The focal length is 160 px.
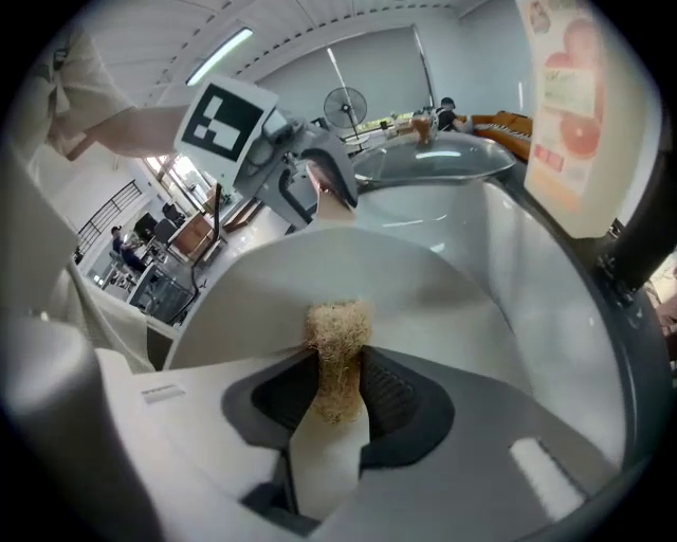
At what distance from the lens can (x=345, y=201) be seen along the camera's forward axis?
199mm

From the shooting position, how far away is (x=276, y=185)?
0.15 m

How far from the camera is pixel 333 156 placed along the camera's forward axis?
0.507ft

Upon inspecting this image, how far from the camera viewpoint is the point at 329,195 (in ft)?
0.65

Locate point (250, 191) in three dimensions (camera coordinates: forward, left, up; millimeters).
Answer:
(147, 97, 82)

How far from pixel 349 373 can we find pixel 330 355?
0.02 m

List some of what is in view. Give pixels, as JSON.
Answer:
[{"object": "pan", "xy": [423, 285]}, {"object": "scrubber", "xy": [340, 343]}]

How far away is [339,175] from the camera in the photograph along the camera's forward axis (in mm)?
169

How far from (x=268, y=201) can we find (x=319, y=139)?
8.8 cm

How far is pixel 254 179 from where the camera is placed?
5.53 inches

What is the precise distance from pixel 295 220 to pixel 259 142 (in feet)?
0.30

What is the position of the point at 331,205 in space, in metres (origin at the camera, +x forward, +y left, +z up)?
(0.197, 0.012, 0.080)

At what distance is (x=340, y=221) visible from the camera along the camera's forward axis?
7.76 inches

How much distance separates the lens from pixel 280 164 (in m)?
0.14
